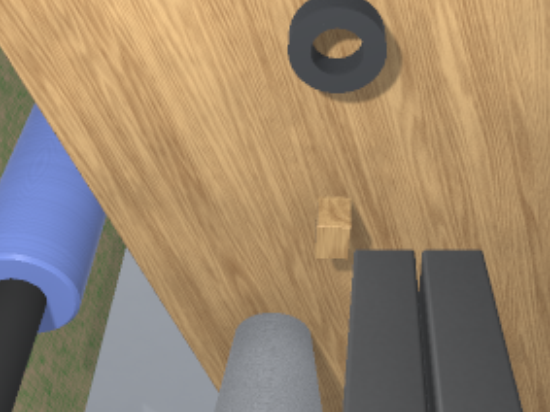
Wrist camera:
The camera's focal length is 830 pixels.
the cup at (269, 391) camera range (centimeters): 60.7
greater camera distance (the block at (333, 228), the point at (302, 331)): point at (302, 331)
the point at (261, 185) depth (centimeters): 58.3
the point at (486, 234) vs the point at (473, 53) closest: point at (473, 53)
the block at (333, 228) to the cup at (269, 391) straight line (centimeters): 13.4
direct distance the point at (302, 331)–the point at (261, 185) (centimeters): 14.9
